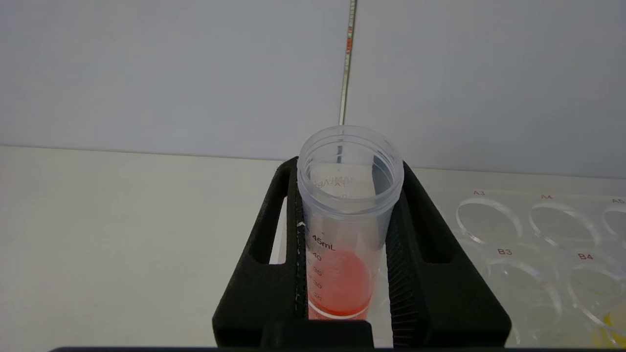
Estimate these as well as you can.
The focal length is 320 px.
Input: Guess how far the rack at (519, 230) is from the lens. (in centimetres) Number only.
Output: 18.1
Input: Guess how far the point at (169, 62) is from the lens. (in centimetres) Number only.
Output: 23.2
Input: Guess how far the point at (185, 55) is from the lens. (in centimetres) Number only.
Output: 22.7
